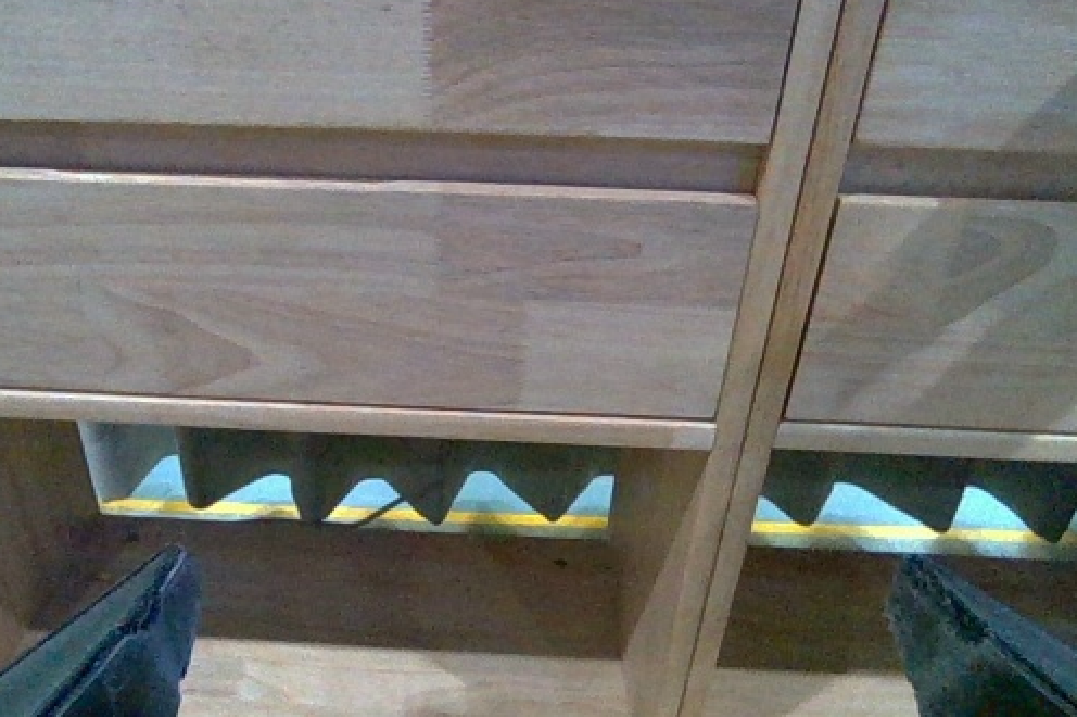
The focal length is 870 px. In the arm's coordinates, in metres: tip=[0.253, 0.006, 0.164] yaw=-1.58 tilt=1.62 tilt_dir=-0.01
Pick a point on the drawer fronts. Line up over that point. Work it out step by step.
Drawer fronts: pixel (270, 292)
Where the gripper would land: below the image
Gap right in the image ≈ -0.108 m
Gap up in the image ≈ 0.353 m
Image right, in the arm's axes = (cos(yaw), sin(yaw)) = (cos(-1.58), sin(-1.58)) = (-0.009, -1.000)
Image up, in the arm's axes = (-sin(yaw), cos(yaw)) = (1.000, -0.009)
Move = gap right · image right + gap up · image up = -0.108 · (-0.009, -1.000) + 0.353 · (1.000, -0.009) = (0.354, 0.105) m
Target = tip + move = (0.253, 0.006) + (0.354, 0.105) = (0.607, 0.111) m
Length of the move = √(0.354² + 0.105²) = 0.369 m
Already lined up (within 0.02 m)? 0.369 ≥ 0.02, so no
